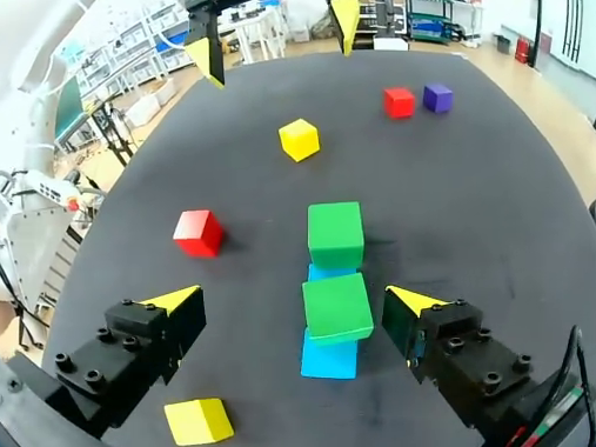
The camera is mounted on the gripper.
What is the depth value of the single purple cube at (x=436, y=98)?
Roughly 25.9cm from the viewpoint.
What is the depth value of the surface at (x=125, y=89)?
Roughly 373.5cm from the viewpoint.
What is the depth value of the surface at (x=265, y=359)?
Roughly 15.4cm from the viewpoint.
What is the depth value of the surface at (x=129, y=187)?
Roughly 30.4cm from the viewpoint.
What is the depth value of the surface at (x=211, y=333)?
Roughly 17.1cm from the viewpoint.
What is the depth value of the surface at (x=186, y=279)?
Roughly 20.2cm from the viewpoint.
